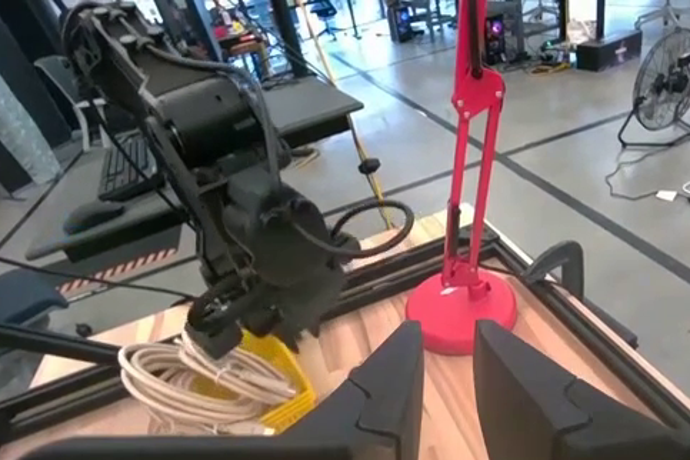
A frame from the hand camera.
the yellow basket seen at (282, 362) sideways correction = left: 15cm
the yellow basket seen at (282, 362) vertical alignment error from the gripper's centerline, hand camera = down: 23cm
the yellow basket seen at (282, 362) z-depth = 51cm
